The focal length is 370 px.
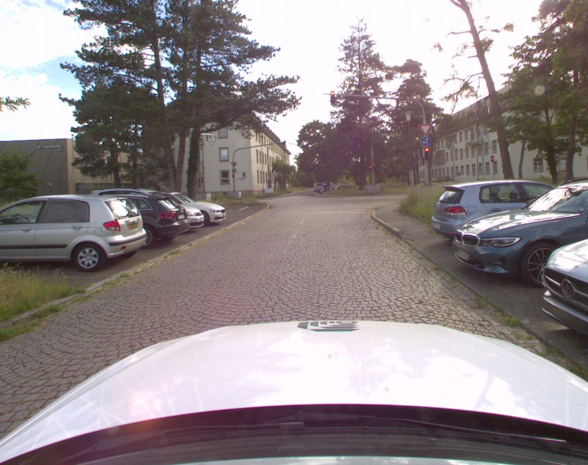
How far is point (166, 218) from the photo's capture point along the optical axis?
403 inches

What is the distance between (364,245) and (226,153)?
50.7m

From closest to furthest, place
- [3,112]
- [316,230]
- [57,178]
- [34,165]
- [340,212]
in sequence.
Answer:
[3,112] < [316,230] < [340,212] < [34,165] < [57,178]

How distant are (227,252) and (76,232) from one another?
10.2ft

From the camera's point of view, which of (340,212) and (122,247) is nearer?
(122,247)

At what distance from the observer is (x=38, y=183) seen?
1883 inches

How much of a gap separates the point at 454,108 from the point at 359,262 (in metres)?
22.8

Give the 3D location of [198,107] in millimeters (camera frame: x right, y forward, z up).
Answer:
(-6432, 24581, 8424)

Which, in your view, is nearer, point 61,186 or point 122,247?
point 122,247

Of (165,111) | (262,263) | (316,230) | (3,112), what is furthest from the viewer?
(165,111)

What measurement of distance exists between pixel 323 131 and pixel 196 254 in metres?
57.0

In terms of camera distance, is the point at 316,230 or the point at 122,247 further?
the point at 316,230

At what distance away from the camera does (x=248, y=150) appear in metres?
55.8

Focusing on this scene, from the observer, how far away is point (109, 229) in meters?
7.68

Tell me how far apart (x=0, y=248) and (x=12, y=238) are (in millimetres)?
276

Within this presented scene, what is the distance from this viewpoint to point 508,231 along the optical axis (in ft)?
16.9

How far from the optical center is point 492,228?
5.35 m

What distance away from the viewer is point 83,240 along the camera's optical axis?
7607 mm

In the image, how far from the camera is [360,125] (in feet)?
154

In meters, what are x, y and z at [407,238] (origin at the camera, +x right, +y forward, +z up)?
(3.06, 9.68, -0.16)

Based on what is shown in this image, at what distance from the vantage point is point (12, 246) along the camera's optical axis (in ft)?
25.1

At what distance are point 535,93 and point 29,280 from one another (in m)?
35.9

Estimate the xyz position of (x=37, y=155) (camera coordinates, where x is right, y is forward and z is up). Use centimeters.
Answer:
(-3932, 5878, 1197)
